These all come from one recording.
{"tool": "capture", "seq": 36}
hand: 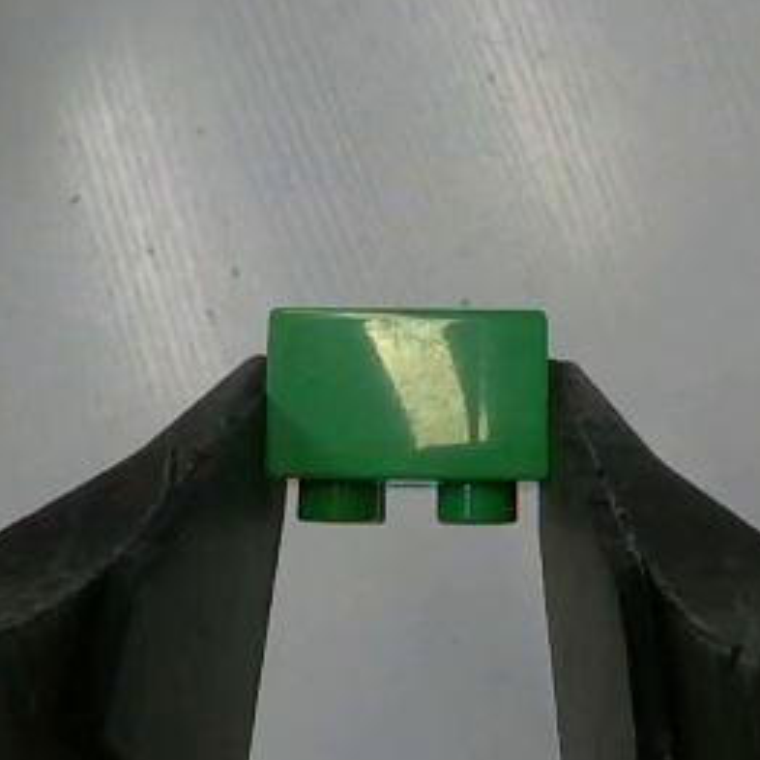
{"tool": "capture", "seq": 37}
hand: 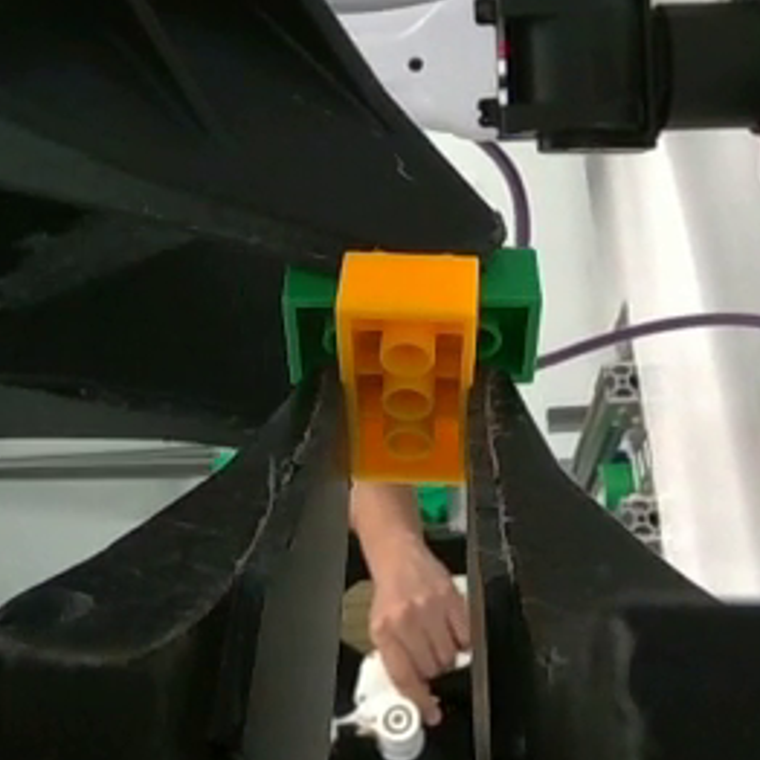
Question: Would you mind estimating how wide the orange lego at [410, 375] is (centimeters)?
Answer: 1.6

